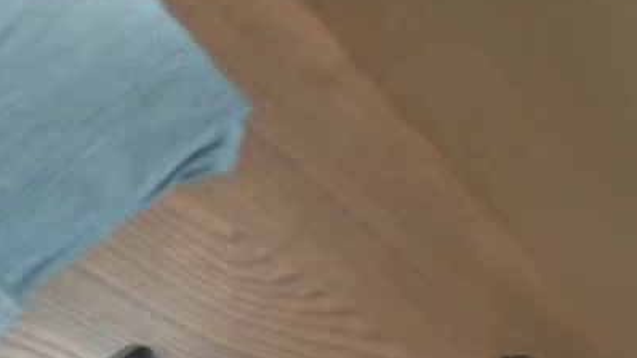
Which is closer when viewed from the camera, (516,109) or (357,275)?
(357,275)

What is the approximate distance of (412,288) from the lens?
1.623 feet

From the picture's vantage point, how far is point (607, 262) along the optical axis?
2.344 ft

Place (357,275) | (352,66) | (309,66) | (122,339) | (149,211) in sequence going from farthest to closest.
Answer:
1. (352,66)
2. (309,66)
3. (357,275)
4. (149,211)
5. (122,339)

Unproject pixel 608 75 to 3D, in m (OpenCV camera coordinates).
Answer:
(0.284, -0.101, 0.500)

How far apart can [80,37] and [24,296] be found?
0.169 metres

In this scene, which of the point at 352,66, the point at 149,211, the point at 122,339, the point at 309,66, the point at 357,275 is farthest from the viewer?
the point at 352,66

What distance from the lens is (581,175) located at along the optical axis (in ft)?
1.998

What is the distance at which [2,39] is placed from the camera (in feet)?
1.028

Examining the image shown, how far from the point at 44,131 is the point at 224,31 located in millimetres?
172

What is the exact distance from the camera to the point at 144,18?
0.383m

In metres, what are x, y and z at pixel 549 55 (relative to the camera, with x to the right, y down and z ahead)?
(0.226, -0.121, 0.502)

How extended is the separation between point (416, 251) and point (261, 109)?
210 millimetres

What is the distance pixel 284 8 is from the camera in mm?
483

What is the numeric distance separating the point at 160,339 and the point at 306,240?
143mm

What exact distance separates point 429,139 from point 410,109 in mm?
41

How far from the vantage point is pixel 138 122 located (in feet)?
1.175

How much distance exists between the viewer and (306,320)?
15.90 inches

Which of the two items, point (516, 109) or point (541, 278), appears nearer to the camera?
point (516, 109)

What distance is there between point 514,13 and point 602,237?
0.363 meters

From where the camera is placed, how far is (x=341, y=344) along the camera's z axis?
0.420m

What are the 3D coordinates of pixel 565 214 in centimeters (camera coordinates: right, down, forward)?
(32.3, 4.7, 66.7)

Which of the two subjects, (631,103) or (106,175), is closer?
(106,175)
